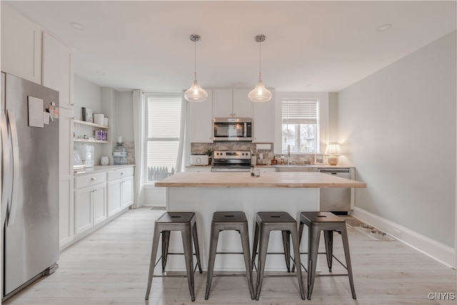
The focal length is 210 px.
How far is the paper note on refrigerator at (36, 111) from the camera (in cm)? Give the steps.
Endpoints: (35, 97), (36, 127)
Actual size ≈ 25.8 cm
Size in the image = sqrt((36 - 35)^2 + (127 - 97)^2) = 30 px
Distance = focal length * actual size / size in the image = 210 * 25.8 / 30 = 180.6 cm
